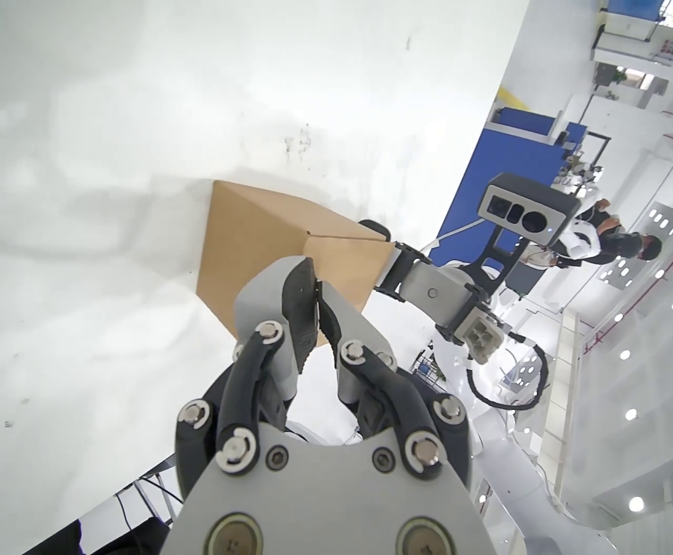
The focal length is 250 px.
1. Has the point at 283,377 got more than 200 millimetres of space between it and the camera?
no
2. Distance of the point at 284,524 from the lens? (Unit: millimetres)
47 millimetres
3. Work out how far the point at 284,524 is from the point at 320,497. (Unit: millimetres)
8 millimetres
